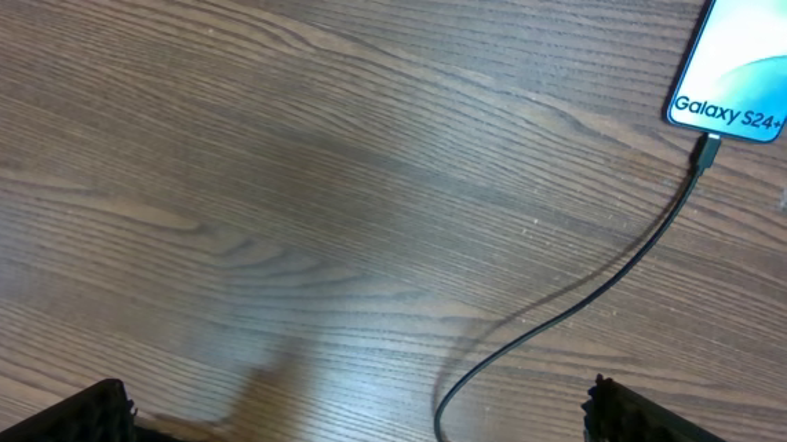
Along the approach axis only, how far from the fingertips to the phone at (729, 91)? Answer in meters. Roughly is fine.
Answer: Roughly 0.24 m.
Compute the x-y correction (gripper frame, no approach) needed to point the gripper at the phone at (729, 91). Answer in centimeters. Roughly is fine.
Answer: The gripper should go 25 cm to the right and 4 cm up.
